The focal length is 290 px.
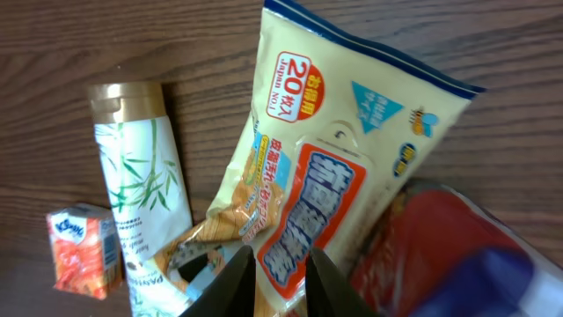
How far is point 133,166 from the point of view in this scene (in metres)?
0.193

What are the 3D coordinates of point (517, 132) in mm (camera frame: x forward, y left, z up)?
(177, -149, 15)

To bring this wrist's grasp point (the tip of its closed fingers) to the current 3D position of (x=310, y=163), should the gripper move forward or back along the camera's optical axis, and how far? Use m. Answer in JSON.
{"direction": "forward", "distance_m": 0.072}

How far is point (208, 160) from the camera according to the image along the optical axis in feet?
0.749

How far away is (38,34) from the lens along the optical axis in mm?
245

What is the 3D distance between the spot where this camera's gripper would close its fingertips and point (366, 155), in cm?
8.7

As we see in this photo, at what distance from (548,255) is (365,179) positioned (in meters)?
0.141

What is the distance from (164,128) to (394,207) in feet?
0.533

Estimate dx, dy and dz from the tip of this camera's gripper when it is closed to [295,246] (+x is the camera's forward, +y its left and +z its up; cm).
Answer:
(7.2, -1.0, -1.7)

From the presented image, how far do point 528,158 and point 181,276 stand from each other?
0.767 feet

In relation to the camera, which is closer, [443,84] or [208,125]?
[443,84]

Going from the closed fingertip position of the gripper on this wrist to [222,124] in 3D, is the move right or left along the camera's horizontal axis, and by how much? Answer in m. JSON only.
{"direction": "left", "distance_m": 0.044}

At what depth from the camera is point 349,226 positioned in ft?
0.528

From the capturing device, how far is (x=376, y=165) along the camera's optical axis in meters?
0.157

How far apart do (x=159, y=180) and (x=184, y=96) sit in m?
0.068

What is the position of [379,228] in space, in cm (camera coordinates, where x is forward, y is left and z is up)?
(16.7, -5.9, -4.2)

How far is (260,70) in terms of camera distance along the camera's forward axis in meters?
0.175

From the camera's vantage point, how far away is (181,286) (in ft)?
0.600

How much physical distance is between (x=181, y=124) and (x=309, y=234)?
0.135m

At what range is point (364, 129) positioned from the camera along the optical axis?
0.158 metres

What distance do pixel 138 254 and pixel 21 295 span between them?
0.216 meters

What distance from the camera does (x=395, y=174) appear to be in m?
0.159

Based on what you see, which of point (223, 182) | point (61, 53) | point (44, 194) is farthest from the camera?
point (44, 194)

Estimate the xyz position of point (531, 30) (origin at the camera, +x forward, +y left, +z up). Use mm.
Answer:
(167, -149, 75)

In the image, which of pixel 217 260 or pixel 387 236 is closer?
pixel 387 236

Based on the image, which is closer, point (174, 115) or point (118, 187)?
point (118, 187)

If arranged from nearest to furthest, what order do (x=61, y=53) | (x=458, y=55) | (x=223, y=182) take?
(x=458, y=55) → (x=223, y=182) → (x=61, y=53)
